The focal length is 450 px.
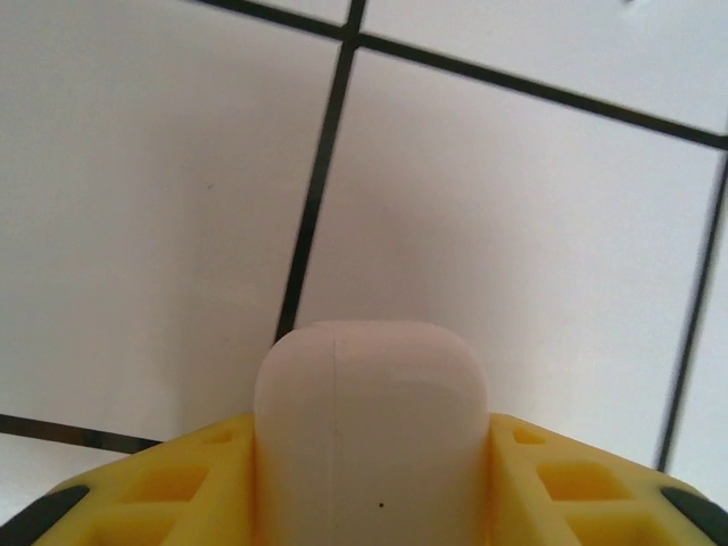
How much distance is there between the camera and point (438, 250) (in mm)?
106

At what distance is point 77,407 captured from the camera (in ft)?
0.320

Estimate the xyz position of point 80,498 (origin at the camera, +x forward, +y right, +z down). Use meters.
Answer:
(0.060, -0.038, 0.030)

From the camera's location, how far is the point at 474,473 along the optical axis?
0.245 feet

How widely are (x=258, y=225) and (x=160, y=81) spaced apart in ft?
0.124

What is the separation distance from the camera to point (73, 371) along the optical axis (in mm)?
97

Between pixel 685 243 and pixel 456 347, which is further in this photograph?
pixel 685 243

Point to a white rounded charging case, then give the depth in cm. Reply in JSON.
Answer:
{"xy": [370, 422], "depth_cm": 7.4}

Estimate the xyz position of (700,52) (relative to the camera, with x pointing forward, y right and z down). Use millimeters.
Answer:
(111, 84, -56)

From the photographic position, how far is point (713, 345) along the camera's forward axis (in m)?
0.114

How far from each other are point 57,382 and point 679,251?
150 millimetres

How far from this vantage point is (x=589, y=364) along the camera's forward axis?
4.36 inches

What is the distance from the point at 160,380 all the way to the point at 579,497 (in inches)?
3.33

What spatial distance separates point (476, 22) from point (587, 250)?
0.199 ft

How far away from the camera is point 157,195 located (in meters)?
0.098

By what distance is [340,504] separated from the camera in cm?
7.2
